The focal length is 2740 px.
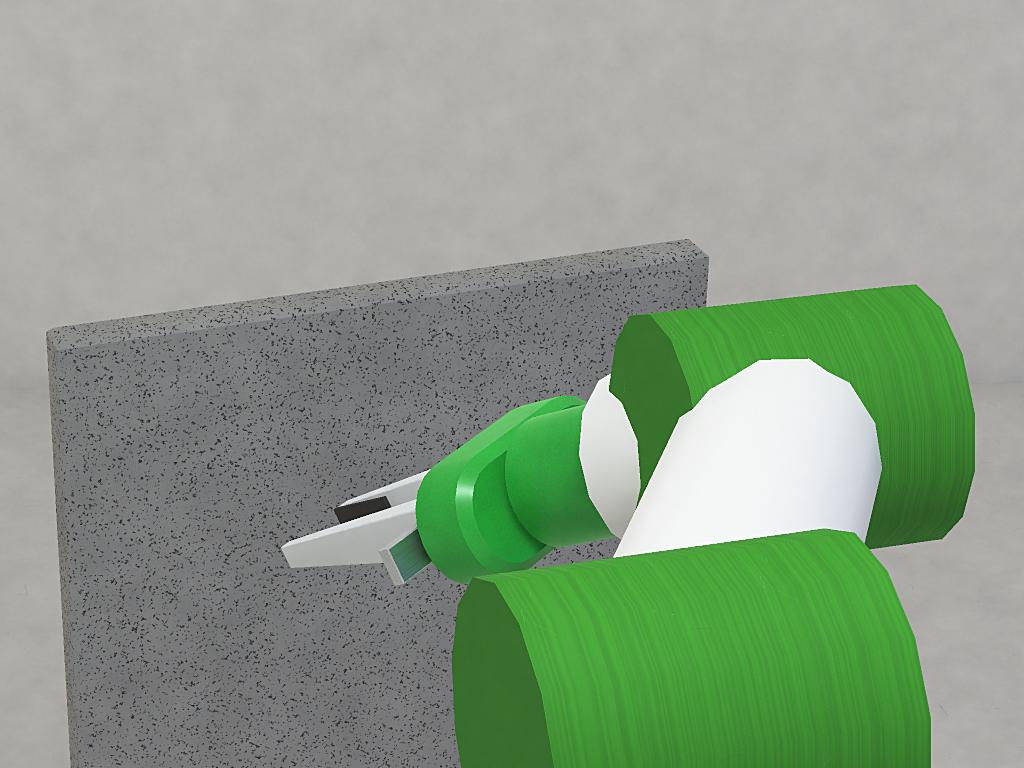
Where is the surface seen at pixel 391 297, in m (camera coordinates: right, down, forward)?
(-0.085, -0.061, 1.921)

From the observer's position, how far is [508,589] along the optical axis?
719 millimetres

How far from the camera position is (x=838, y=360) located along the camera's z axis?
37.68 inches

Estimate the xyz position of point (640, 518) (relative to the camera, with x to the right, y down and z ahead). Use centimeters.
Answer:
(3.9, 4.1, 83.7)

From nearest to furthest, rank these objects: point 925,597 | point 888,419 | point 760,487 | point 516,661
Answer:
point 516,661 → point 760,487 → point 888,419 → point 925,597

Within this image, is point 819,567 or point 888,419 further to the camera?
point 888,419

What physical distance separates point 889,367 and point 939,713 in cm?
193.1

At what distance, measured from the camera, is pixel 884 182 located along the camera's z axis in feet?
11.183

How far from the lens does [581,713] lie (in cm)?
69.3

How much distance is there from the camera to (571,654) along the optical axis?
70.0 cm

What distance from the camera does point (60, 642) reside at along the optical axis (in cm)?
291.8

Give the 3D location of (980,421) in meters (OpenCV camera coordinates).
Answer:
(0.589, 0.047, 3.441)

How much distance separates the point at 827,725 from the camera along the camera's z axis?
0.709m

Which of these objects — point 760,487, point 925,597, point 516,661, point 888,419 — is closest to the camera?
point 516,661

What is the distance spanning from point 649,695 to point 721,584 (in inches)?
1.65

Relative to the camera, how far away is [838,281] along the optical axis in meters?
3.465

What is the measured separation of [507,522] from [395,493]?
11.2 centimetres

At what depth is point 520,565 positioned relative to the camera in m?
1.064

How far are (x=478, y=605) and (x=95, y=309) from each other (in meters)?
2.731

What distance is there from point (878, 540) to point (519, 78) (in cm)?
237.4

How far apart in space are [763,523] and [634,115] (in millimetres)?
2575
